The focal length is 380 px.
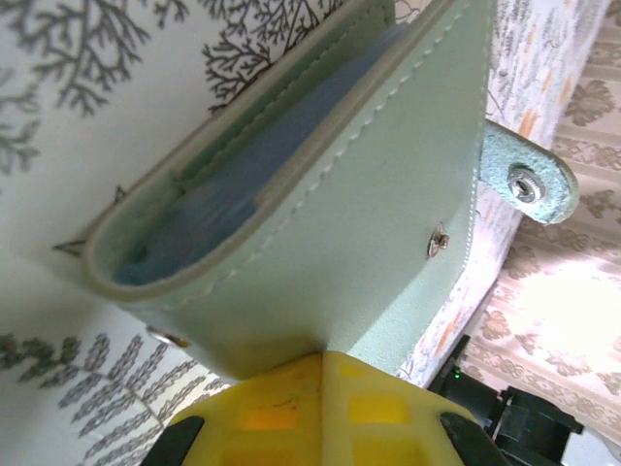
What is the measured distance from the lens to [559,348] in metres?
0.671

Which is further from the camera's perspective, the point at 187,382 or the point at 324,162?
the point at 187,382

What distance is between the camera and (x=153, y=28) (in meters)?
0.045

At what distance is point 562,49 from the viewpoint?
0.312 meters

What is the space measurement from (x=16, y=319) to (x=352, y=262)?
0.051 metres

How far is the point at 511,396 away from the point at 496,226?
203mm

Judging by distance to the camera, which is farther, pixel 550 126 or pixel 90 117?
pixel 550 126

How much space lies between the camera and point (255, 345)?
63 mm

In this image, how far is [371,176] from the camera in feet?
0.212

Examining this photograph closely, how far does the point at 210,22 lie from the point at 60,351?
4.9cm

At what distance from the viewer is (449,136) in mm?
81

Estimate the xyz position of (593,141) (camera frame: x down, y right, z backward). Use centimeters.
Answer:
(-14.3, 43.2, -57.7)

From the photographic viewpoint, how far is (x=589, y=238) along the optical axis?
608mm

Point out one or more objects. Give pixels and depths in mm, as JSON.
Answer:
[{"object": "card holder", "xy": [388, 223], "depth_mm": 77}, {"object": "blue credit card", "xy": [233, 194], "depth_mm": 53}]

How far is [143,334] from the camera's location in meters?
0.061

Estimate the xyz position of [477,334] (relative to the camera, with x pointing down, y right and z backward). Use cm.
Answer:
(20.5, 33.3, -76.4)

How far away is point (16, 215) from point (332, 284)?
0.158 ft

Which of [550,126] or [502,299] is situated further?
[502,299]
